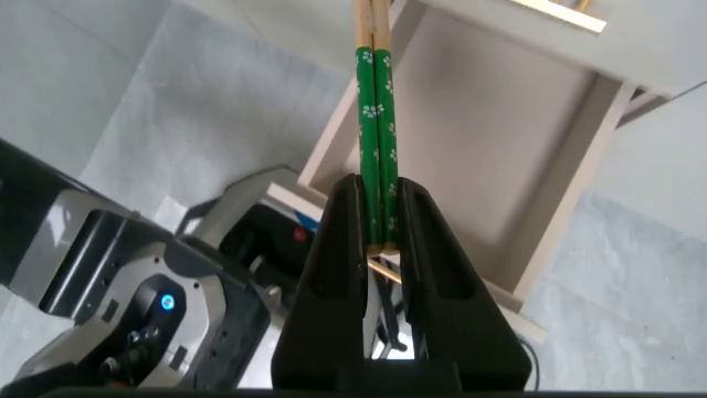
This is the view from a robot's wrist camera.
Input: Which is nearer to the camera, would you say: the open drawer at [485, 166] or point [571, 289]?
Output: The open drawer at [485, 166].
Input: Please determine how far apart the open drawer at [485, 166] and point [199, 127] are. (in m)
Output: Roughly 0.883 metres.
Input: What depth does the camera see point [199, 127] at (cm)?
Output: Roughly 112.7 centimetres.
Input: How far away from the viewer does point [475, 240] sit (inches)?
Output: Roughly 24.5 inches.
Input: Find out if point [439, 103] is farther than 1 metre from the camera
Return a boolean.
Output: False
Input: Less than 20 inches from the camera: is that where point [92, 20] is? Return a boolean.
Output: False
